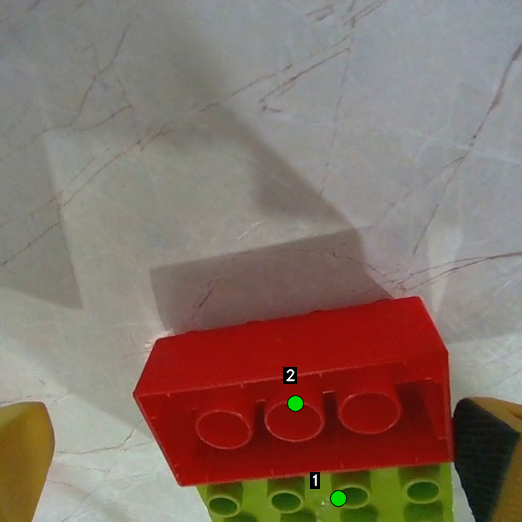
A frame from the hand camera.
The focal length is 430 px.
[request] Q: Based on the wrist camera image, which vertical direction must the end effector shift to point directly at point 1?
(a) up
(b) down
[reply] b
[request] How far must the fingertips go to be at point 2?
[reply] 1.3 cm
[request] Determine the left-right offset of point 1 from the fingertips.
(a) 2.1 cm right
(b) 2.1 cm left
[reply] a
